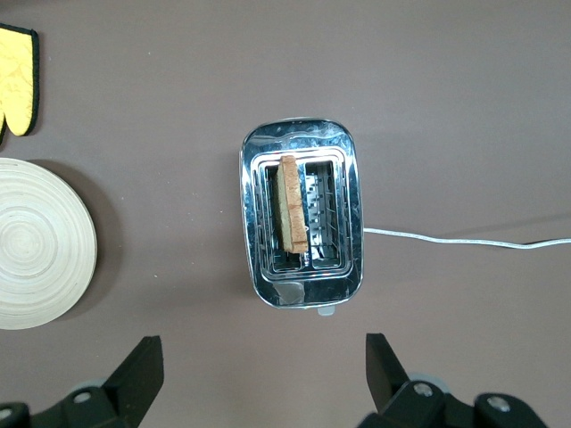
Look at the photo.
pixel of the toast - x=293, y=203
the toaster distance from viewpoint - 45.8cm
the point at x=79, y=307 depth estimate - 64.9cm
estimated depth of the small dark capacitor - small dark capacitor not visible
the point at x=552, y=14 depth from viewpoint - 59.4cm
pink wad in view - false
